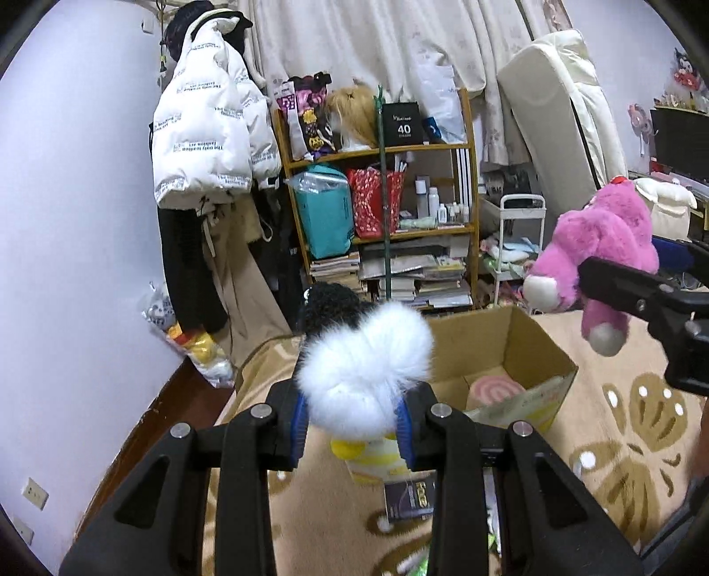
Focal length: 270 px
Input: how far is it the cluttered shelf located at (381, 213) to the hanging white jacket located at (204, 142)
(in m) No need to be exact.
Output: About 0.64 meters
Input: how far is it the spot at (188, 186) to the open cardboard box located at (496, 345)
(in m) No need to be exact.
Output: About 0.68 meters
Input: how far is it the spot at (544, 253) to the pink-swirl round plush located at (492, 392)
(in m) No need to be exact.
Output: About 0.22 meters
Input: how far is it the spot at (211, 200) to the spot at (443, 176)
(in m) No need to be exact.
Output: About 0.96 meters
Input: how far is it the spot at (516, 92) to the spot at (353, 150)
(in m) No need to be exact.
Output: About 0.72 meters
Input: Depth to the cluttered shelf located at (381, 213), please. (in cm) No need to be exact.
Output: About 95 centimeters
